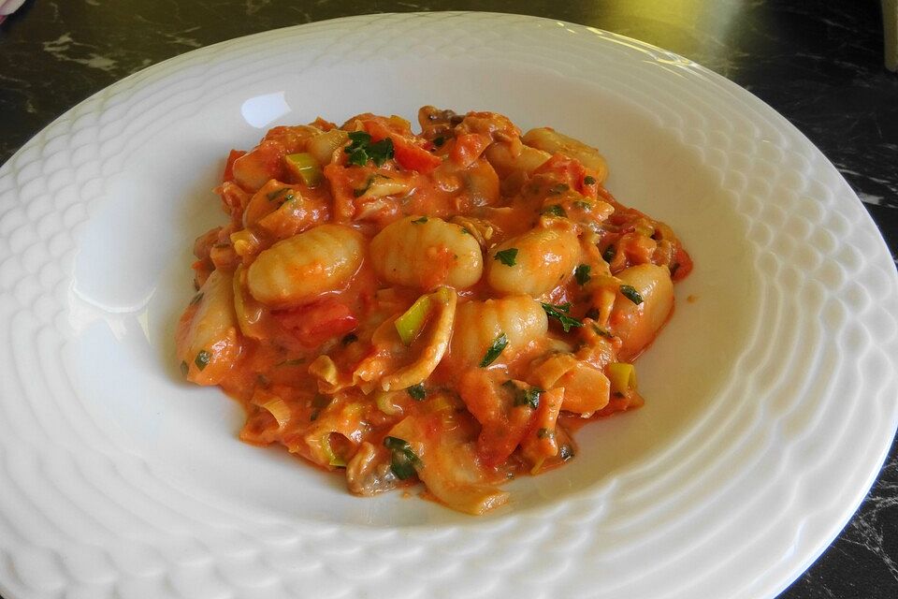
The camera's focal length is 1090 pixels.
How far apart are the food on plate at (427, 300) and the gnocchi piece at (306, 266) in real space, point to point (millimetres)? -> ~36 mm
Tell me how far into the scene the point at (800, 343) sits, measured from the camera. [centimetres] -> ~27.8 cm
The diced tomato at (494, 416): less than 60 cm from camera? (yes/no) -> Yes
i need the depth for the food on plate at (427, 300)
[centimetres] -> ~29.4 cm
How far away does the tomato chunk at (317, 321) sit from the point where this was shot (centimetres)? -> ~30.6 cm
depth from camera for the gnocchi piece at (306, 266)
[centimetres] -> ~30.1 cm
